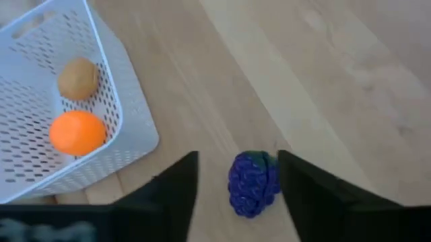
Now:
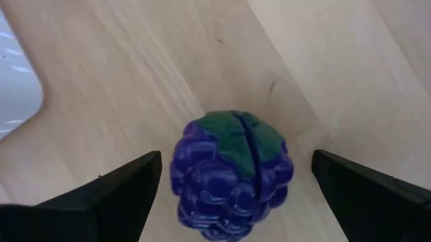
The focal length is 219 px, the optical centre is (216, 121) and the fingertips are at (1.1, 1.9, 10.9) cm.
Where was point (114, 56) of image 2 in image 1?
[197, 123]
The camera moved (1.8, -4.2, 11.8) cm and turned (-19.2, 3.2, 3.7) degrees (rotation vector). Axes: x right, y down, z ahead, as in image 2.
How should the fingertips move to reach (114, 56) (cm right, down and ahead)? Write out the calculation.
In image 1: (197, 123)
Lens distortion: small
With the camera's turn undone = (197, 123) rotated by (19.2, -3.2, -3.7) degrees = (181, 49)
Parallax in x = 181 − 114 = 67 px
Pixels from centre = 181 − 216 = -35 px
Depth = (focal length × move right − pixels from centre × move ahead) / parallax = (219 × 1.8 − (-35) × 11.8) / 67 = (394.2 − (-413)) / 67 = 807.2 / 67 = 12.0 cm
Right of the camera = (x − centre x) × depth / focal length = (114 − 216) × 12.0 / 219 = -5.6 cm
Down from the camera = (y − centre y) × depth / focal length = (56 − 121) × 12.0 / 219 = -3.6 cm
From the fingertips = (right, down, depth) − fingertips = (-5.6, -3.6, 12.0) − (1.1, 1.9, 10.9) = (-6.7, -5.5, 1.1) cm
If I closed now, would that point be between the fingertips? no
